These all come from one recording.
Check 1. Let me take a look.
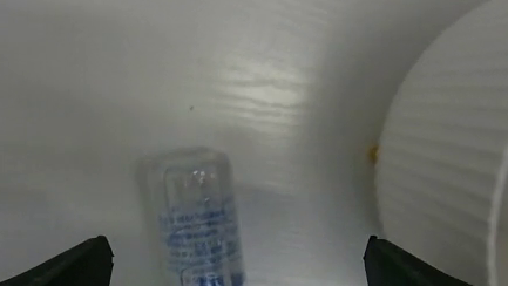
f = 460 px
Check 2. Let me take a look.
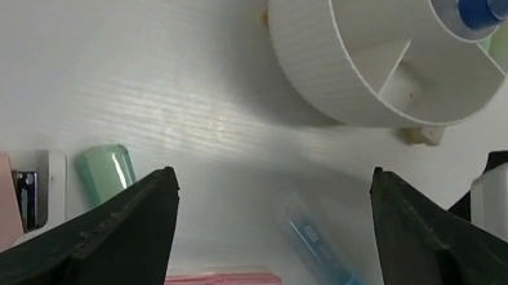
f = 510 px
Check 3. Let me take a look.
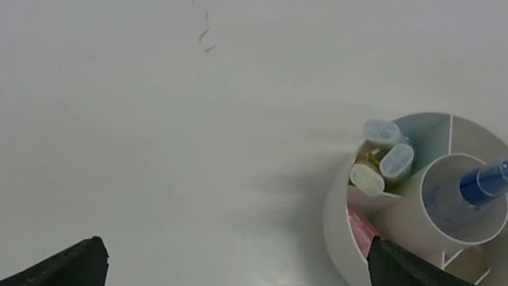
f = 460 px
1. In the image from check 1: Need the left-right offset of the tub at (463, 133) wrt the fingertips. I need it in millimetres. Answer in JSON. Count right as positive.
{"right_mm": 66}
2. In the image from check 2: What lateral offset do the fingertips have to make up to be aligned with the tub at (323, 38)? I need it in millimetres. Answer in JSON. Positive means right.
{"right_mm": 23}
